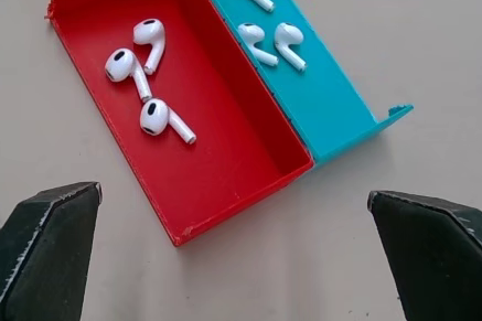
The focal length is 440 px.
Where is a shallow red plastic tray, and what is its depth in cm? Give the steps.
Position in the image: (247, 153)
Edge pixels: (103, 114), (234, 40)
Size in the image = √((234 - 103)² + (114 - 40)²) = 150 px
True size ≈ 7.8 cm
Distance from the camera = focal length × true size / size in the image = 440 × 7.8 / 150 = 22.9 cm
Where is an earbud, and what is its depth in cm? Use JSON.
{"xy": [157, 115], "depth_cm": 21.6}
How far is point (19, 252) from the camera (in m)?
0.063
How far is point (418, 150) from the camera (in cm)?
26.1
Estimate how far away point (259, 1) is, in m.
0.268
